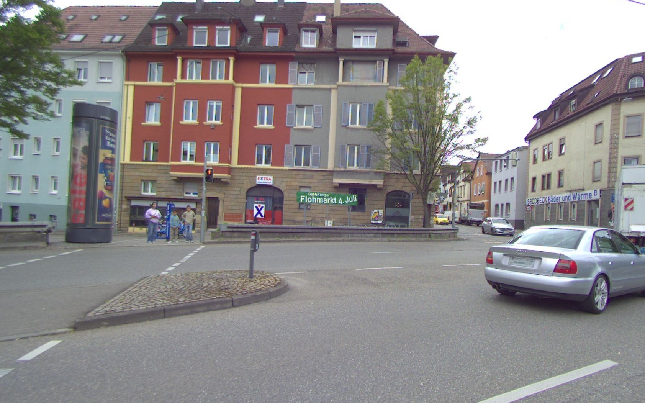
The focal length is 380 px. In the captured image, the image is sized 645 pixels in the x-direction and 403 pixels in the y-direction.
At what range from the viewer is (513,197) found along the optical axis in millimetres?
49164

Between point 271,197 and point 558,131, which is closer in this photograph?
point 271,197

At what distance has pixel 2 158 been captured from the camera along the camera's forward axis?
33.4m

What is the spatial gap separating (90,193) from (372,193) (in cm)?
2101

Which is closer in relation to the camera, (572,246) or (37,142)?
(572,246)

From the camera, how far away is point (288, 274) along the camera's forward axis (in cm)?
864

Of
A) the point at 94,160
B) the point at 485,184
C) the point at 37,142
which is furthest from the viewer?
the point at 485,184

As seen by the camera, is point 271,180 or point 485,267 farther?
point 271,180

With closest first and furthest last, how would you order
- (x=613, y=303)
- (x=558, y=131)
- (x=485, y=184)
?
(x=613, y=303) < (x=558, y=131) < (x=485, y=184)

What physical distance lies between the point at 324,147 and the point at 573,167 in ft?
79.9

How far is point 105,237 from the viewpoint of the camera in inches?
548

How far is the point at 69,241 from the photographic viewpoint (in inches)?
505

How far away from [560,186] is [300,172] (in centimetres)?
2690

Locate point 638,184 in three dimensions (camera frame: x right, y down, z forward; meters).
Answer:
(11.11, -0.57, 13.25)

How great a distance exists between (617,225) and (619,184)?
1421mm

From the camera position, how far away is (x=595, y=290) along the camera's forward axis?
20.2 feet

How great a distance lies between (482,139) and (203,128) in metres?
21.2

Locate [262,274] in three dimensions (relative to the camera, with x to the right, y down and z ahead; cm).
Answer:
(-120, 138, 742)

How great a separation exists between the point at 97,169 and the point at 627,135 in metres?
37.0

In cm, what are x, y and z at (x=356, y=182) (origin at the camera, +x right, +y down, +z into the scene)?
(271, -151, 3067)

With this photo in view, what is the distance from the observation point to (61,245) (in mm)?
12187

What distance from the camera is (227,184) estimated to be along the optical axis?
31.6 meters

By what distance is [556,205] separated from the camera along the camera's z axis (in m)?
39.1
